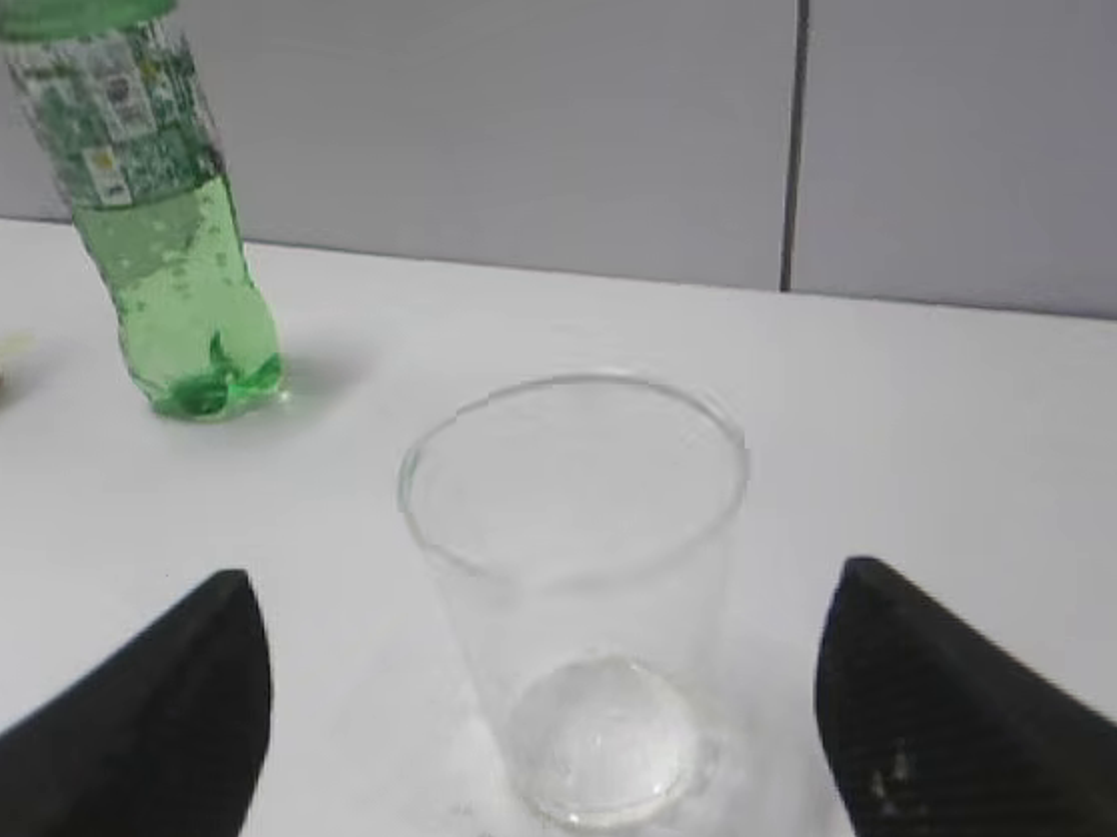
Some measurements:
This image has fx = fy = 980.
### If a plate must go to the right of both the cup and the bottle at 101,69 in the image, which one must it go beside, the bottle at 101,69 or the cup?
The cup.

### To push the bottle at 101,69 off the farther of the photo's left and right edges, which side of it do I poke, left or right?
Left.

